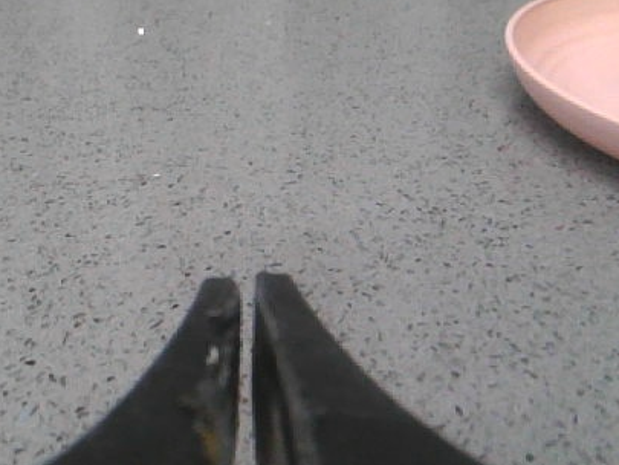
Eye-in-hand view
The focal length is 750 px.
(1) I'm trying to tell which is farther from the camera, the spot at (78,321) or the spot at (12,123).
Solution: the spot at (12,123)
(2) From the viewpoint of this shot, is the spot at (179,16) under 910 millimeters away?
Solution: yes
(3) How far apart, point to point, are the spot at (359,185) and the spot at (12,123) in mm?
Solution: around 159 millimeters
